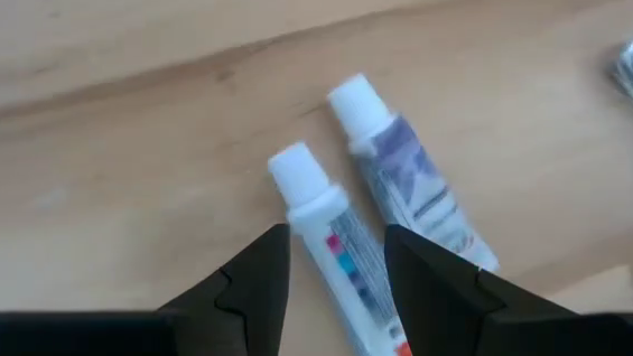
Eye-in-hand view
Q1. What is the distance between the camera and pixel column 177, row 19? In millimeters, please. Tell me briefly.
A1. Pixel column 177, row 19 sits 131 millimetres from the camera.

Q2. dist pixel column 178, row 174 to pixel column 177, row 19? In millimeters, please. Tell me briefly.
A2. Measured point to point, pixel column 178, row 174 and pixel column 177, row 19 are 57 millimetres apart.

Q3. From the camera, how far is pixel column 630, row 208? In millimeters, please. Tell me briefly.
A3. The distance from the camera to pixel column 630, row 208 is 174 millimetres.

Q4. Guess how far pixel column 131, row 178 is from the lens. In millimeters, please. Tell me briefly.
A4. From where the picture was taken, pixel column 131, row 178 is about 130 millimetres away.

